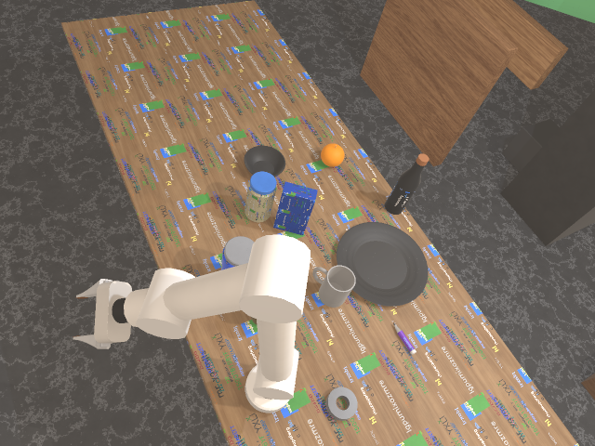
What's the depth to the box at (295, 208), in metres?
About 1.20 metres.
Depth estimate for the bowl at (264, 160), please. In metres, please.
About 1.42 metres.
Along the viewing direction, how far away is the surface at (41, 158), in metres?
About 2.05 metres.
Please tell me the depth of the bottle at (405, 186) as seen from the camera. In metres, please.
About 1.29 metres.
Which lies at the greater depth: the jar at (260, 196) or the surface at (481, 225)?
The surface at (481, 225).
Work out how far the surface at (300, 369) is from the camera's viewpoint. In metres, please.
About 1.08 metres.
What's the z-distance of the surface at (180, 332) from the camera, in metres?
About 0.72 metres.
